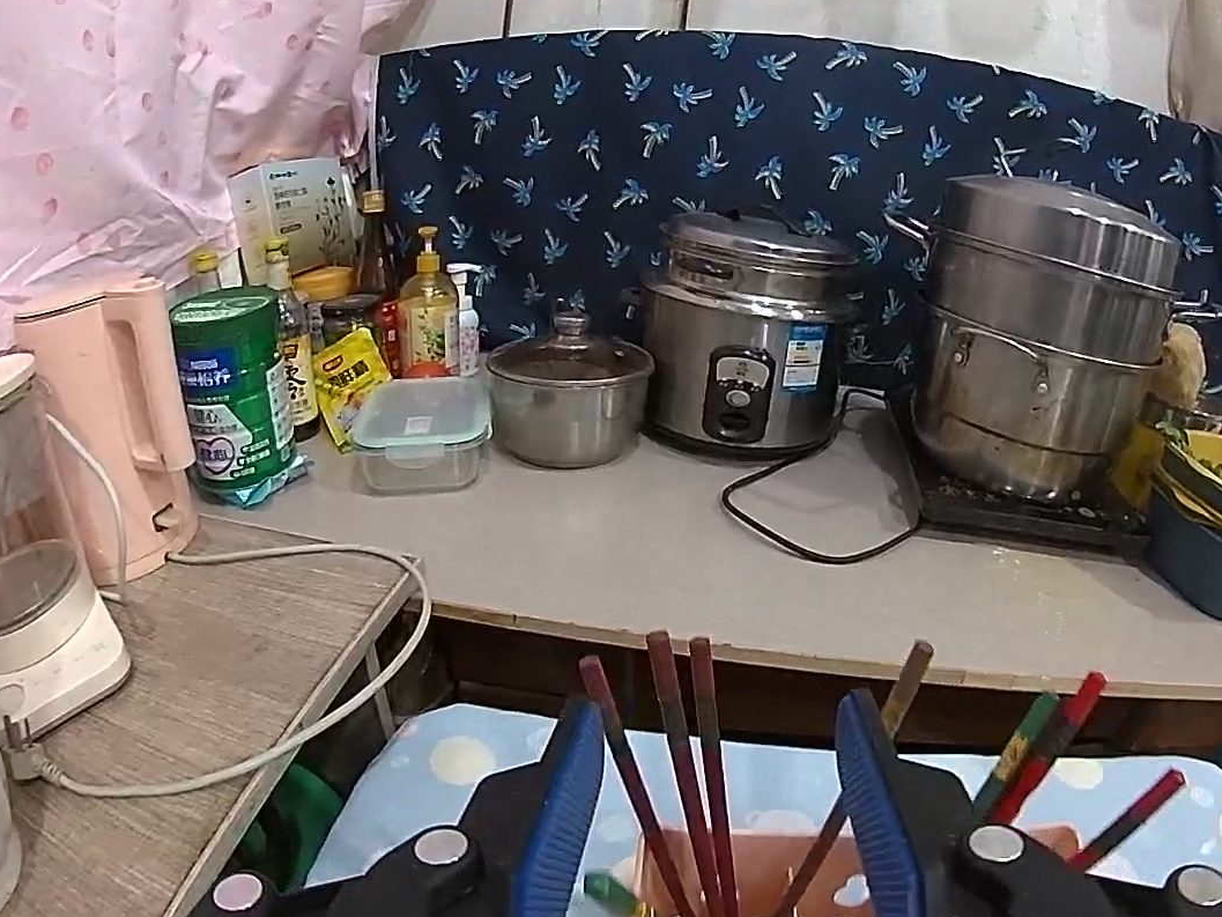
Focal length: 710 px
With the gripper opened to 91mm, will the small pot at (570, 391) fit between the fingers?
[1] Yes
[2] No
2
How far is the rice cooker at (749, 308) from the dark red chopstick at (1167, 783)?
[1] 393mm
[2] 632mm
2
